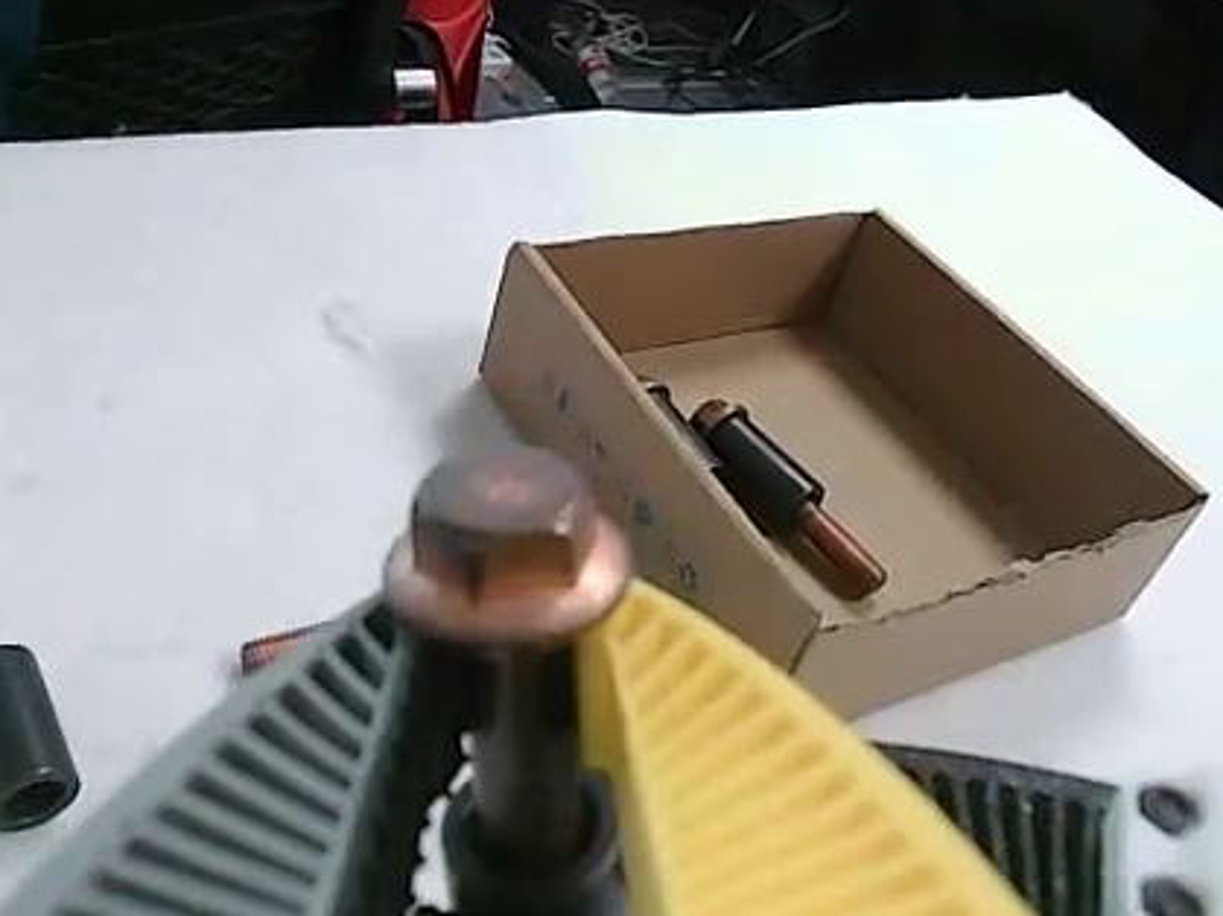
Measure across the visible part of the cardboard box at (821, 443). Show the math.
Actual span ~ 17.4 cm
Edges: (589, 243), (1051, 641)
Span in pixels = sqrt((1051 - 589)**2 + (641 - 243)**2) = 610 px
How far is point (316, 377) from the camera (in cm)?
39.6
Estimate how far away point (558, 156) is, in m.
0.544
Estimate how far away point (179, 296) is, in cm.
41.3
